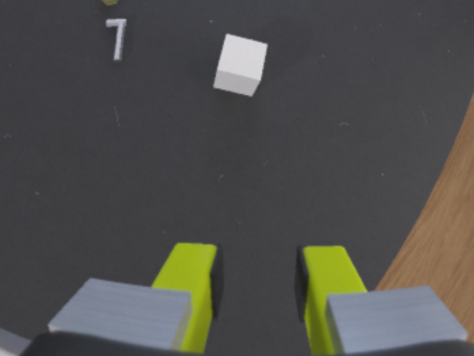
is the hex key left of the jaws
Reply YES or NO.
YES
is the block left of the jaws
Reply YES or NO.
YES
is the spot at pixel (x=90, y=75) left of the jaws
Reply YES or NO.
YES
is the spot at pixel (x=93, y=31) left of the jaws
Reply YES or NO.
YES
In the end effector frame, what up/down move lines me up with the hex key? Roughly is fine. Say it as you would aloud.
up eleven centimetres
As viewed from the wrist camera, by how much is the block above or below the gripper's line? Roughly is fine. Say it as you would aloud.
up eight centimetres
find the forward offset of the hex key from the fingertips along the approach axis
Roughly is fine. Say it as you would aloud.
sixteen centimetres
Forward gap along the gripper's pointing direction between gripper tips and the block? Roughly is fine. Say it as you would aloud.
fourteen centimetres
